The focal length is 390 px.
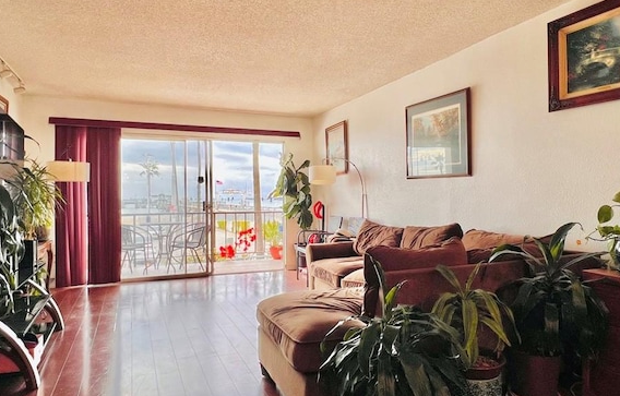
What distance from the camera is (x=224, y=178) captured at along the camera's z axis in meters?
5.87

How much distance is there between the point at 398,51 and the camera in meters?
3.41

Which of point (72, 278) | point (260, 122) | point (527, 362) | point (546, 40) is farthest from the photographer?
point (260, 122)

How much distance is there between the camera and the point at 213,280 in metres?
5.26

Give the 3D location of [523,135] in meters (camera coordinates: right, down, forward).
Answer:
(1.59, -0.47, 2.95)

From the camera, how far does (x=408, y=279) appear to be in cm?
201

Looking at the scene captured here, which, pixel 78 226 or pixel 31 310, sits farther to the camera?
pixel 78 226

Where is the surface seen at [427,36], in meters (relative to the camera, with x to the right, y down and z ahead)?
(0.92, -1.27, 3.09)

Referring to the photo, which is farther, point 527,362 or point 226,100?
point 226,100

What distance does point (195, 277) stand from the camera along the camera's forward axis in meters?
5.49

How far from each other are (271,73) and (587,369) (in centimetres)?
339

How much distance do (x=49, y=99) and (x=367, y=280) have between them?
4.79 meters

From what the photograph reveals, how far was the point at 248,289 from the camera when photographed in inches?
187

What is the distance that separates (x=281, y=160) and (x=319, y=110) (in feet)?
3.30

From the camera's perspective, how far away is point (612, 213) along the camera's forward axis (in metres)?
2.28

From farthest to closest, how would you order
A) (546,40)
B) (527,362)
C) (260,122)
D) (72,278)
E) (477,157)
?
1. (260,122)
2. (72,278)
3. (477,157)
4. (546,40)
5. (527,362)

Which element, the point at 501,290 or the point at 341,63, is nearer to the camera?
the point at 501,290

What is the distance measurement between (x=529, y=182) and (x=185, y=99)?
4003 mm

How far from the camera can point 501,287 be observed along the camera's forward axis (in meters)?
2.22

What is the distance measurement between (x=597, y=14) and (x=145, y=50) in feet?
10.7

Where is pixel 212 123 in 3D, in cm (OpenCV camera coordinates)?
(-142, -107, 556)

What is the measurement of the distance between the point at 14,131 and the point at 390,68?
145 inches

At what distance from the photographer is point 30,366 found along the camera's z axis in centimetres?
225
